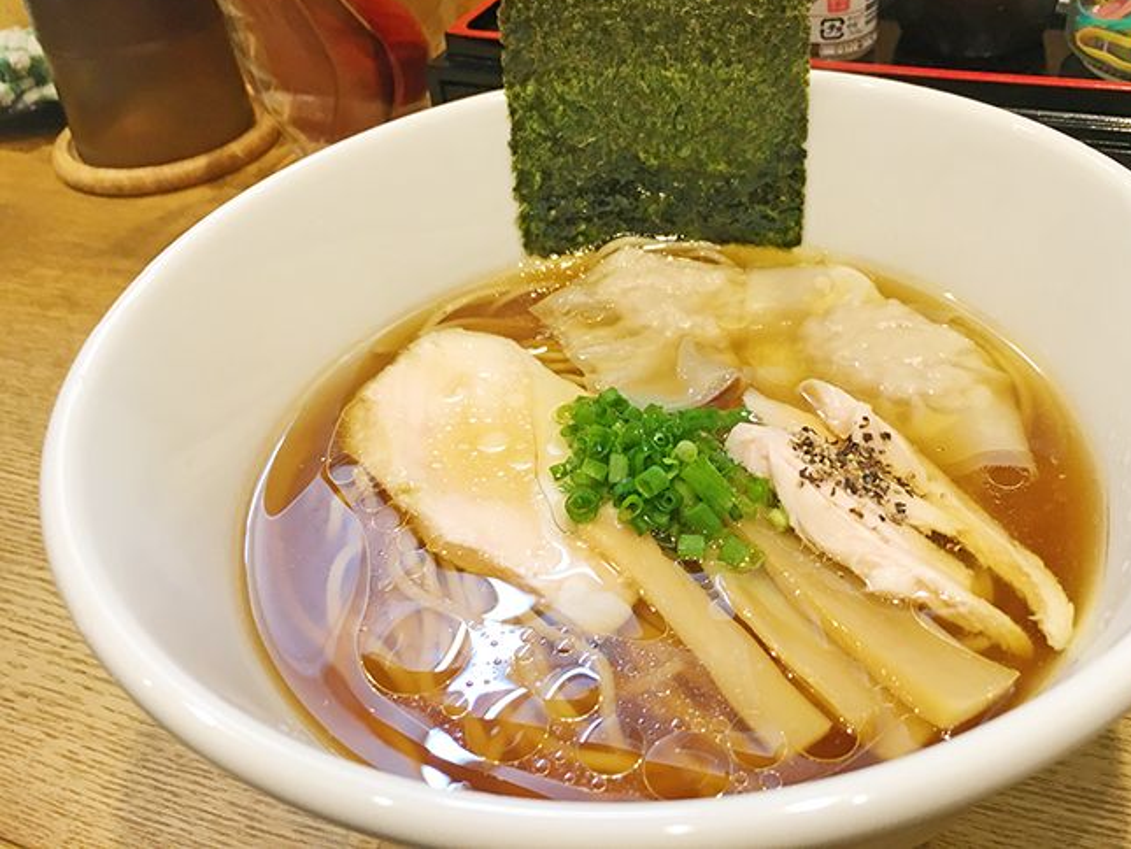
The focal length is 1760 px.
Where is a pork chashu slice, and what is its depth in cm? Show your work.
Pixel: (483, 465)
Edge pixels: (402, 353), (605, 630)
Size in pixels = √((605 − 402)² + (630 − 353)²) = 343 px
True size ≈ 7.5 cm
Distance = focal length × true size ÷ size in pixels = 1760 × 7.5 ÷ 343 = 38.5 cm
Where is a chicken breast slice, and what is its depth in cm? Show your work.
Pixel: (867, 530)
Edge pixels: (733, 428), (1028, 653)
Size in pixels = √((1028 − 733)² + (653 − 428)²) = 371 px
True size ≈ 7.4 cm
Distance = focal length × true size ÷ size in pixels = 1760 × 7.4 ÷ 371 = 35.1 cm
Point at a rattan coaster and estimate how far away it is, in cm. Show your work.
Pixel: (163, 171)
Edge pixels: (56, 176), (277, 141)
Size in pixels = √((277 − 56)² + (176 − 141)²) = 224 px
True size ≈ 7.5 cm
Distance = focal length × true size ÷ size in pixels = 1760 × 7.5 ÷ 224 = 58.9 cm
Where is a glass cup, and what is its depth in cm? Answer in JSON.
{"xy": [346, 13], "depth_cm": 51.0}
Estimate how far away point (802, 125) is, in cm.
41.2
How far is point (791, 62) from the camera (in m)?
0.41
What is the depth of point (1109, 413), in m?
0.37
